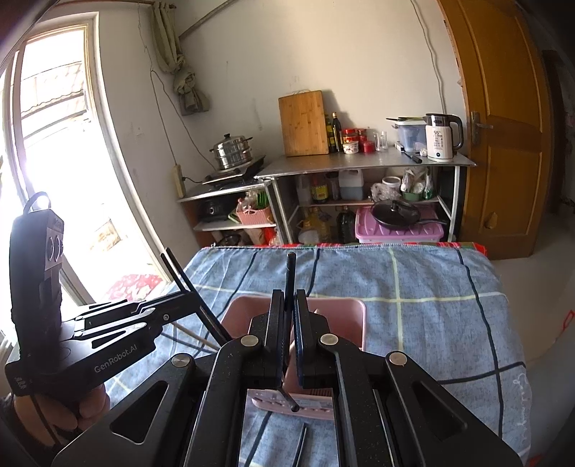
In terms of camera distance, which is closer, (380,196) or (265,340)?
(265,340)

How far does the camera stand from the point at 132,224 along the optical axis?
1244 millimetres

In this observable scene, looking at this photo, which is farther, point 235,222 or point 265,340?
point 235,222

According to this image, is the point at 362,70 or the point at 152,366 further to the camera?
the point at 362,70

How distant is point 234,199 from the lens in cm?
146.5

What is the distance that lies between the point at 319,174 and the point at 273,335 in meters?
1.433

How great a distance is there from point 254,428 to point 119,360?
23.5 centimetres

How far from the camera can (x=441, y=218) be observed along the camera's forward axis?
1107 millimetres

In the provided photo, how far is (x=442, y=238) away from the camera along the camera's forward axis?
41.67 inches

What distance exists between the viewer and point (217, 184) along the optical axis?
133.5 centimetres

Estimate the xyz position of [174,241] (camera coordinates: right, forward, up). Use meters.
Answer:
(-0.793, 1.425, 0.002)

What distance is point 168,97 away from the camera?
1194 millimetres

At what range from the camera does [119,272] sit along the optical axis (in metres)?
2.206

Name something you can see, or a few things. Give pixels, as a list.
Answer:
- single black chopstick [289, 273]

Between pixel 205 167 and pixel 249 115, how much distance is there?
1.791ft

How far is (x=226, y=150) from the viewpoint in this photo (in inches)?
50.44

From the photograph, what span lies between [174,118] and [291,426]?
1.776m

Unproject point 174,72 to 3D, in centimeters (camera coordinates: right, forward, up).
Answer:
(-86.0, 115.5, 130.0)
